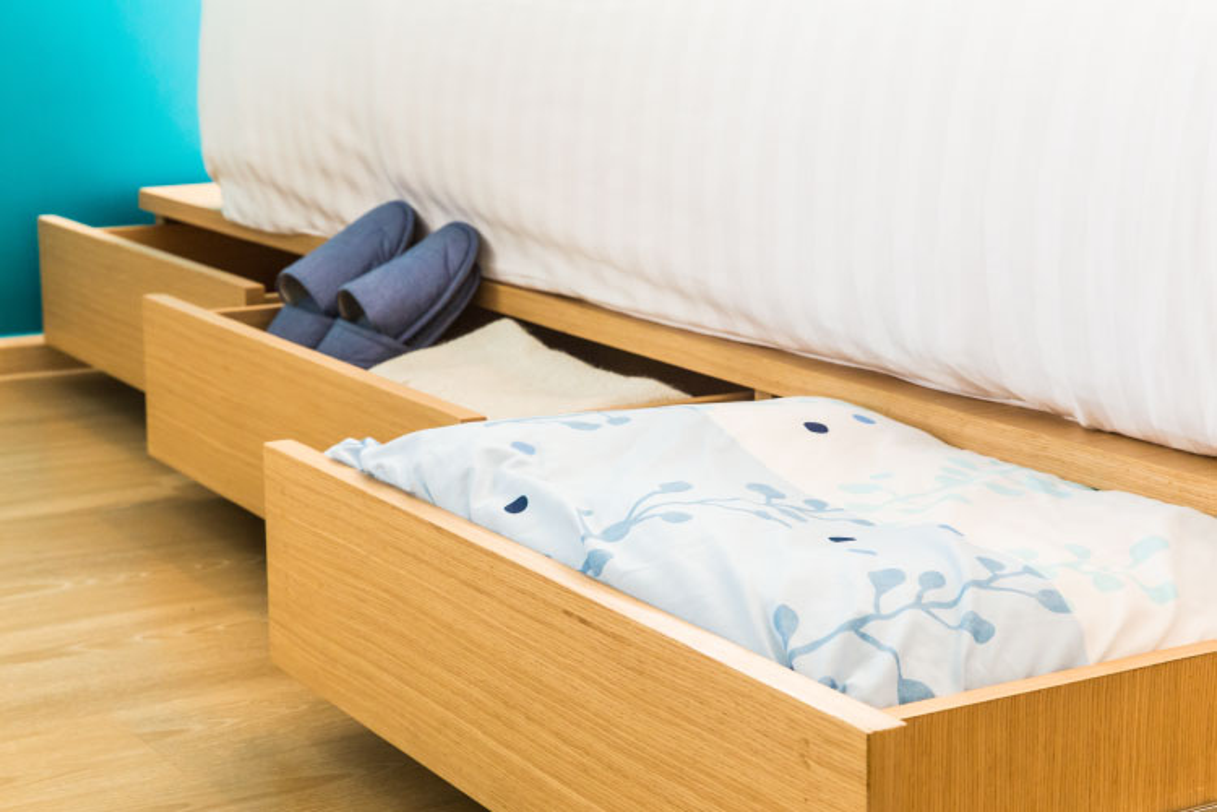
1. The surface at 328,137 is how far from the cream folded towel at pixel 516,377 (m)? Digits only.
0.58
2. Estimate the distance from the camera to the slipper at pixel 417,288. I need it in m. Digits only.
2.64
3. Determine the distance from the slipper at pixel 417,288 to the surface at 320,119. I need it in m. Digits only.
0.38
